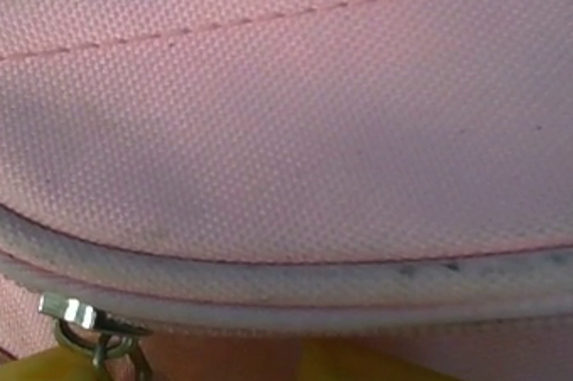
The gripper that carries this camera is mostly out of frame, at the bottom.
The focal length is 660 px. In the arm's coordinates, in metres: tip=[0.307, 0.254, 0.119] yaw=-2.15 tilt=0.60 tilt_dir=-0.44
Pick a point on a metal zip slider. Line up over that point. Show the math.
Metal zip slider: pixel (78, 314)
Going straight down, the gripper lands at: (204, 369)
Error right in the picture ≈ -0.013 m
Error up in the picture ≈ 0.011 m
Picture right, in the arm's axes = (cos(yaw), sin(yaw)) = (cos(-2.15), sin(-2.15)) = (-0.547, -0.837)
Picture up, in the arm's axes = (-sin(yaw), cos(yaw)) = (0.837, -0.547)
Move = error right * picture right + error up * picture up = -0.013 * (-0.547, -0.837) + 0.011 * (0.837, -0.547) = (0.016, 0.005) m
New position = tip + move = (0.307, 0.254) + (0.016, 0.005) = (0.323, 0.259) m
Length of the move = sqrt(0.016^2 + 0.005^2) = 0.017 m
Lined up before the move (within 0.02 m)? 0.017 < 0.02, so yes
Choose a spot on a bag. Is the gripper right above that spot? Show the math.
Bag: pixel (327, 101)
Going straight down, the gripper lands at: (204, 369)
Error right in the picture ≈ 0.016 m
Error up in the picture ≈ 0.033 m
Picture right, in the arm's axes = (cos(yaw), sin(yaw)) = (cos(-2.15), sin(-2.15)) = (-0.547, -0.837)
Picture up, in the arm's axes = (-sin(yaw), cos(yaw)) = (0.837, -0.547)
Move = error right * picture right + error up * picture up = 0.016 * (-0.547, -0.837) + 0.033 * (0.837, -0.547) = (0.019, -0.031) m
New position = tip + move = (0.307, 0.254) + (0.019, -0.031) = (0.326, 0.223) m
Length of the move = sqrt(0.019^2 + (-0.031)^2) = 0.036 m
Lined up (within 0.02 m)? 0.036 >= 0.02, so no
